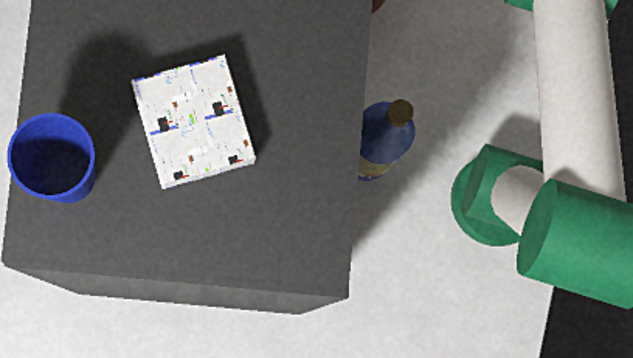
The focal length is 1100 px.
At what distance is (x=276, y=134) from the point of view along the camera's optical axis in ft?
3.337

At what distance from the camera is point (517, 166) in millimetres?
1470

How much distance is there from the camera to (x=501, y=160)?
1.477 m

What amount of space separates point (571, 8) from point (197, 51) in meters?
0.451

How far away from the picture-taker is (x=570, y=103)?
116.9cm

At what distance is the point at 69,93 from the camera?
100.4cm

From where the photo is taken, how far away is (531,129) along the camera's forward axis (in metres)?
1.632

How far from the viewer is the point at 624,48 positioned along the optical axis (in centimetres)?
259.0

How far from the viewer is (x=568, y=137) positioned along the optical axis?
114.8cm

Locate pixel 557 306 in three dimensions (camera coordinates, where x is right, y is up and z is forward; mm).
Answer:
(541, -286, 2484)

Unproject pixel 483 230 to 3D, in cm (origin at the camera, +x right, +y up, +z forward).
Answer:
(23.6, -7.3, 156.6)

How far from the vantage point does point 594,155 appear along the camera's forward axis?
1130 mm

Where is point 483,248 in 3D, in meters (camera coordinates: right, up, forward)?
(0.241, -0.101, 1.598)
